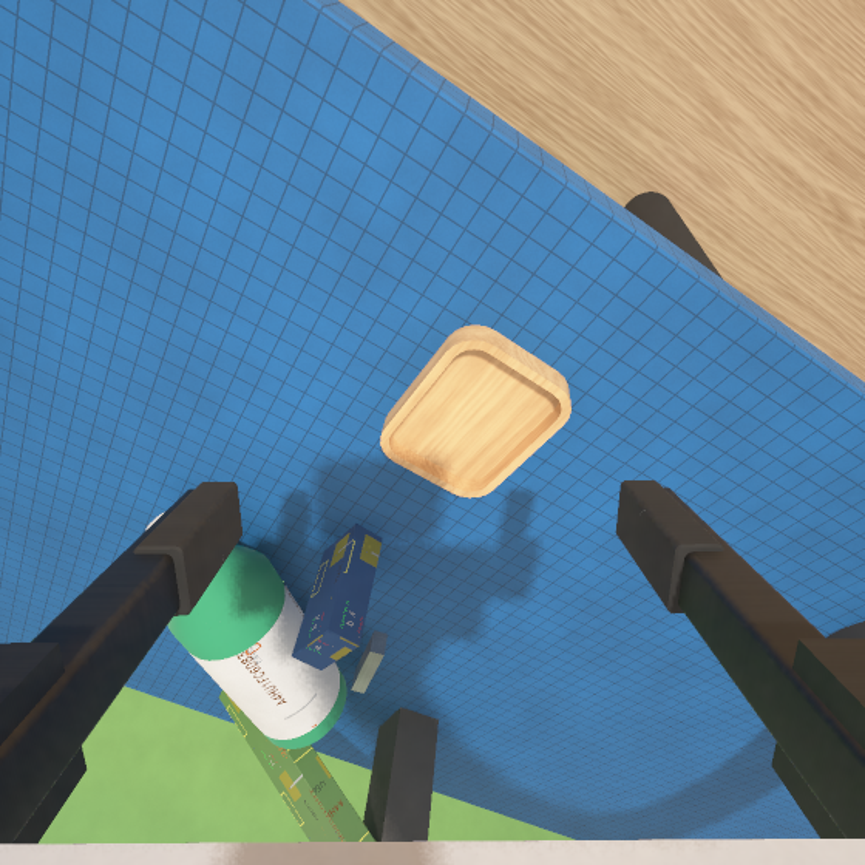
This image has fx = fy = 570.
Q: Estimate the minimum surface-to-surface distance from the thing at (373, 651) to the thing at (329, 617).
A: 76 mm
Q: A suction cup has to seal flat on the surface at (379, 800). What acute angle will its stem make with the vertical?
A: 89°
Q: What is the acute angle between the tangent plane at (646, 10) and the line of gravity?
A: 90°
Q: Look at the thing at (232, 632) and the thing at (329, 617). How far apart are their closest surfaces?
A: 23 mm
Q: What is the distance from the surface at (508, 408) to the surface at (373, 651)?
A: 226 mm
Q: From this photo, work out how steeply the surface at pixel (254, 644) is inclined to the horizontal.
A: 43°
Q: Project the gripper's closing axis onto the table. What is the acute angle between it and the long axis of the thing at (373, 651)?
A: 72°
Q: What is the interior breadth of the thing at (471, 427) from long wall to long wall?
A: 57 mm
